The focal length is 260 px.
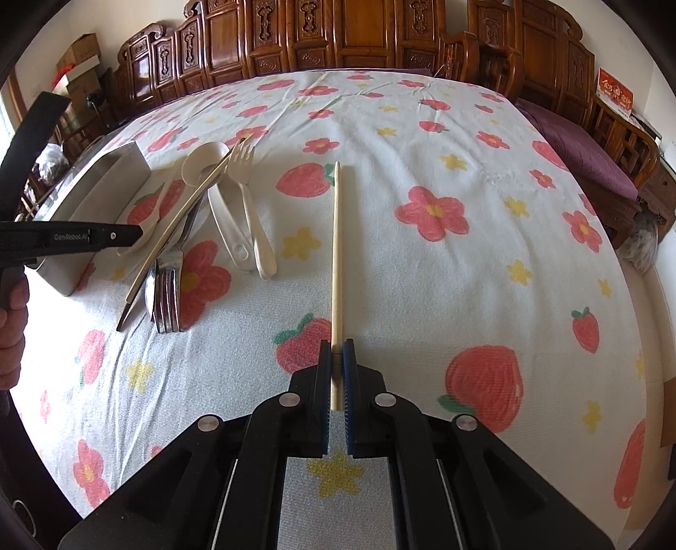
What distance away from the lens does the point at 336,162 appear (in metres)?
0.21

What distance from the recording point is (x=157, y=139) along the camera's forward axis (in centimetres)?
34.0

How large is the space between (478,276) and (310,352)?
0.364ft

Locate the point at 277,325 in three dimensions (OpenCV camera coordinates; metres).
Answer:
(-0.032, 0.022, 0.140)

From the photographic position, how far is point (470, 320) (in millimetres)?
132

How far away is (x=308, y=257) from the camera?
0.16 metres

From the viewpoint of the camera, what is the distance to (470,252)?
156 millimetres

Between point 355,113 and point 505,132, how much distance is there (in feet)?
0.70

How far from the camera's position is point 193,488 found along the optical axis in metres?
0.04

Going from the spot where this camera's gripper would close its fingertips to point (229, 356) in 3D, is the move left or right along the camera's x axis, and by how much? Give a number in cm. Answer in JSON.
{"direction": "left", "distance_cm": 6.0}

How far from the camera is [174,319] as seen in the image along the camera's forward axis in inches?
5.58

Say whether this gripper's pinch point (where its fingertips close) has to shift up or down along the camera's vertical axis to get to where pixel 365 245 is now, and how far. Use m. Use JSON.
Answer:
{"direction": "up", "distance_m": 0.062}

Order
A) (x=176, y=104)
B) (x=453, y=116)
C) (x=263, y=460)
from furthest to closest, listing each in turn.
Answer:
1. (x=176, y=104)
2. (x=453, y=116)
3. (x=263, y=460)

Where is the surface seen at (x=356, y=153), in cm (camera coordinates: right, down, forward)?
(1.9, -12.4, 22.3)

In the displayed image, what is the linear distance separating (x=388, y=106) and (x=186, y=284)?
33.0cm

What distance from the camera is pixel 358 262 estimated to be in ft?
0.52

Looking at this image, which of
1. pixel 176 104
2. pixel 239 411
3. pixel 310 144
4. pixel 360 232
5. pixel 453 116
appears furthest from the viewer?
pixel 176 104

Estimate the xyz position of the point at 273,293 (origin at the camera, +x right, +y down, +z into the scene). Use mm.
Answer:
(-37, 5, 150)

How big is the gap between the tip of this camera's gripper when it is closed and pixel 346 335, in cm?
1.2

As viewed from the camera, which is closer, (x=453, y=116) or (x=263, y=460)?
(x=263, y=460)

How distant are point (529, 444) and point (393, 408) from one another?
0.319ft

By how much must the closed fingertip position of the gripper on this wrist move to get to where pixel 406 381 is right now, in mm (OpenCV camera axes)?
(33, 11, -10)

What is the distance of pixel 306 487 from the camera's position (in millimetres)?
95

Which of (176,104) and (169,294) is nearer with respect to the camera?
(169,294)

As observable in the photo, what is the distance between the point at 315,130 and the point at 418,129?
118mm

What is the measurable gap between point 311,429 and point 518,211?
0.722 feet

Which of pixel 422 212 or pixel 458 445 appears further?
pixel 422 212
